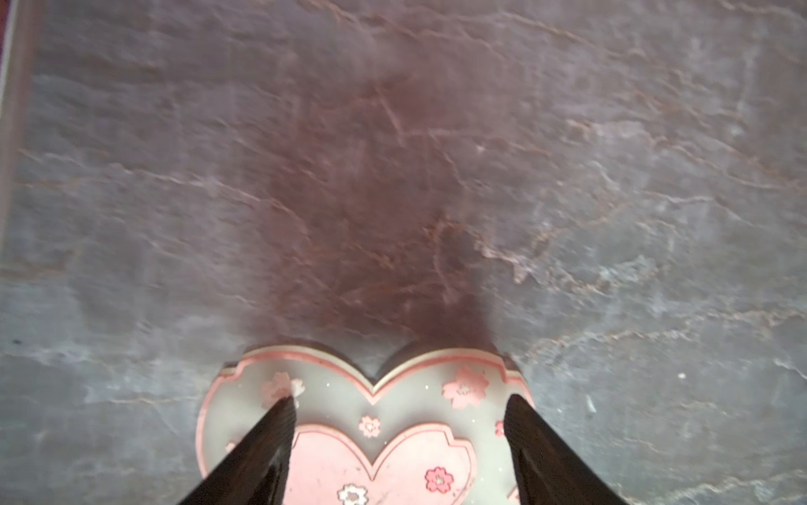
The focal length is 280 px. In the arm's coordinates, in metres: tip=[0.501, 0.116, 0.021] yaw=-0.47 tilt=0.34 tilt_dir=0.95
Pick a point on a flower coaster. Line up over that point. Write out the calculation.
Flower coaster: pixel (402, 440)
Where the gripper would land: (397, 403)
Error right in the picture ≈ 0.001 m
Error up in the picture ≈ -0.014 m
Picture right, in the arm's axes = (cos(yaw), sin(yaw)) = (cos(-0.47), sin(-0.47)) = (0.892, -0.453)
Picture up, in the arm's axes = (-sin(yaw), cos(yaw)) = (0.453, 0.892)
Move = error right * picture right + error up * picture up = 0.001 * (0.892, -0.453) + (-0.014) * (0.453, 0.892) = (-0.005, -0.013) m
Target = tip + move = (0.501, 0.116) + (-0.005, -0.013) = (0.496, 0.103) m
Length of the move = sqrt((-0.005)^2 + (-0.013)^2) = 0.014 m
Lined up to begin with (within 0.02 m)? 0.014 < 0.02, so yes
